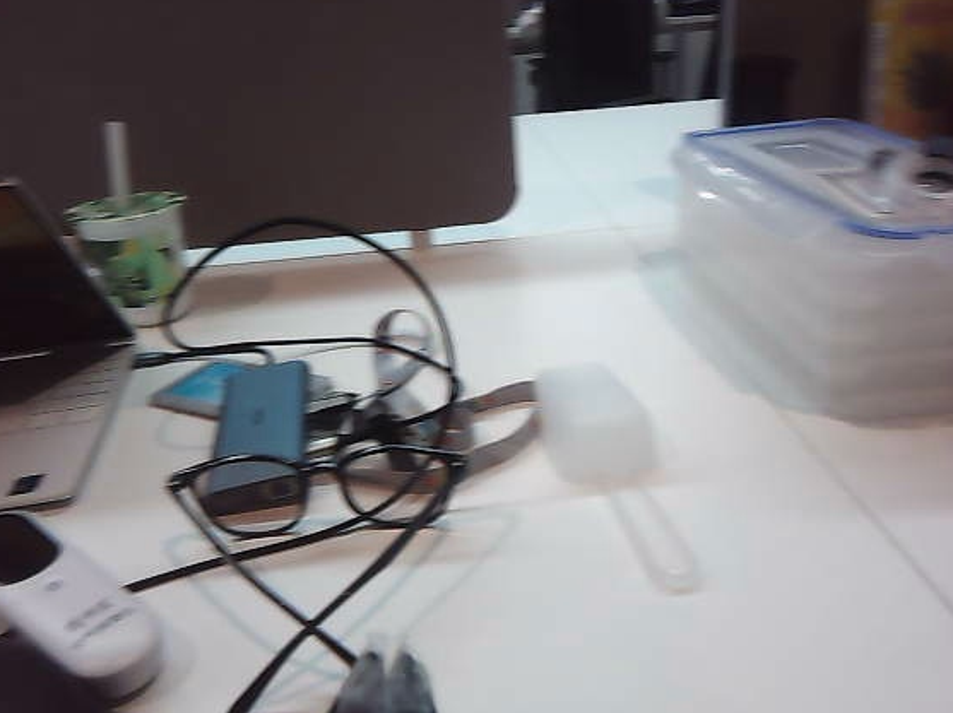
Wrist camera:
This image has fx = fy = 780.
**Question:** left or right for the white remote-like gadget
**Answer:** left

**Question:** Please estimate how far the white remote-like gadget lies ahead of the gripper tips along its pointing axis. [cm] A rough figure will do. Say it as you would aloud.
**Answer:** sixteen centimetres

